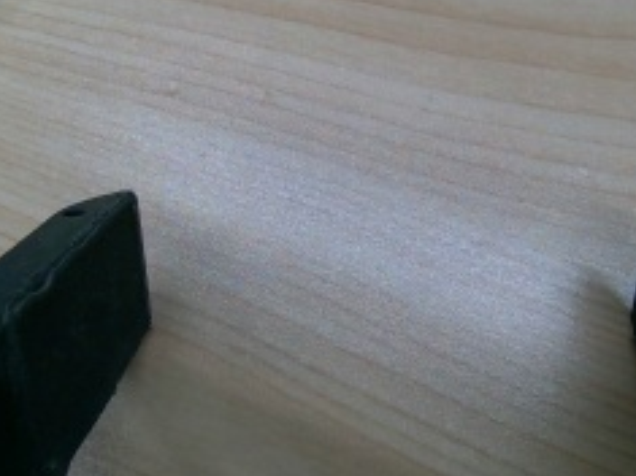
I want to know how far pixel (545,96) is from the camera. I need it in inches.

4.7 inches

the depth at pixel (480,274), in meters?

0.104 meters

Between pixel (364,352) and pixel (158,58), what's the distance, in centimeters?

7.6 centimeters

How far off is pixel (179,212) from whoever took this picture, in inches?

4.4 inches

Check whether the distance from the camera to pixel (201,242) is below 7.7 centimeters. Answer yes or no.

no

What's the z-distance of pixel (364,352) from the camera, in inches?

3.9 inches

